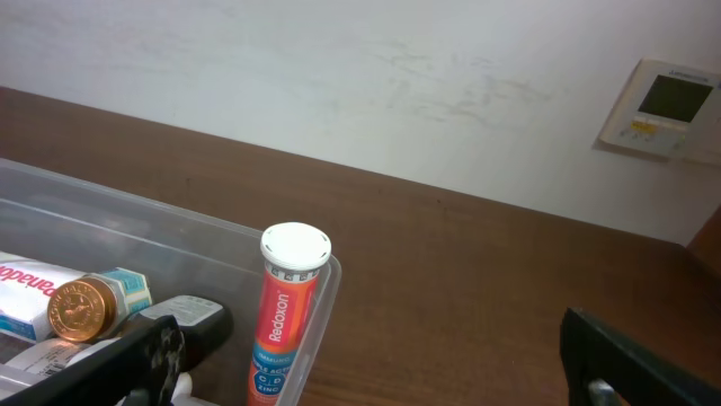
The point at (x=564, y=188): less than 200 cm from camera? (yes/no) Yes
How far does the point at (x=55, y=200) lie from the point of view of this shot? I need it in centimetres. 26
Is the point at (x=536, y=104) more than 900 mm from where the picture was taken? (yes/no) No
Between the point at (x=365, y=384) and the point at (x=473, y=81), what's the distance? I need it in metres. 0.45
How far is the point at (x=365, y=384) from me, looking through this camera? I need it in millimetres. 279
